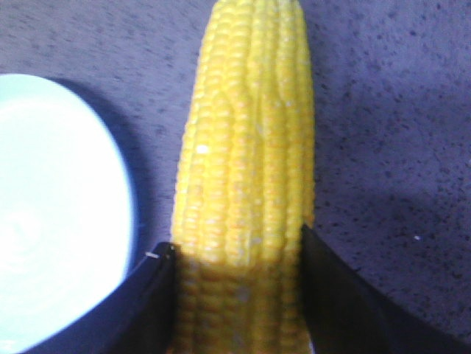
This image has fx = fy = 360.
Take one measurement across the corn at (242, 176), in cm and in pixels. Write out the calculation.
Physical size ≈ 4.4 cm
Endpoints: (178, 175), (313, 179)
Apparent size = √((313 − 178)² + (179 − 175)²) = 135 px
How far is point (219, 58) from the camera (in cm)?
11.8
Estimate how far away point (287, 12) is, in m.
0.125
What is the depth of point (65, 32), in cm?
24.2
